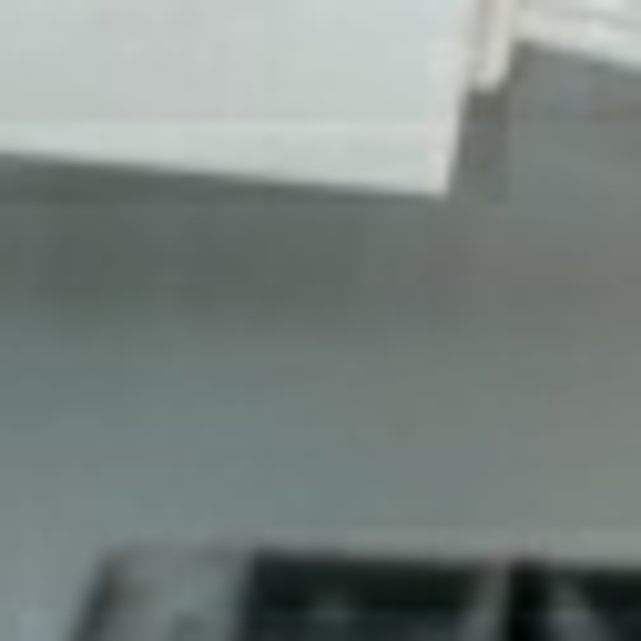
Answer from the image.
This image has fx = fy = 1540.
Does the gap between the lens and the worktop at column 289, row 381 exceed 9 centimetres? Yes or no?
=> yes
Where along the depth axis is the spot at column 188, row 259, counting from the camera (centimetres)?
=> Looks like 16 centimetres.
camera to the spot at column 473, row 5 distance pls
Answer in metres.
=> Estimated at 0.13 metres.
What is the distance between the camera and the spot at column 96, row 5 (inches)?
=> Roughly 5 inches from the viewpoint.
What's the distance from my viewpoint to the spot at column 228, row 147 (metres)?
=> 0.13 metres from the camera.
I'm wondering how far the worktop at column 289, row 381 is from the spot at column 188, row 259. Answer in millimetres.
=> Best guess: 17 millimetres.
